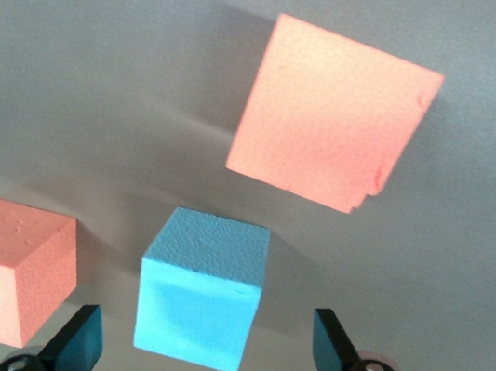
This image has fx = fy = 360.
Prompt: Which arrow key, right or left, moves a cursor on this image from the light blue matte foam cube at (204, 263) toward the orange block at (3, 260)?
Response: left

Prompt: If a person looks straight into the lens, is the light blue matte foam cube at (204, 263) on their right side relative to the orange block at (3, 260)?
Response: no

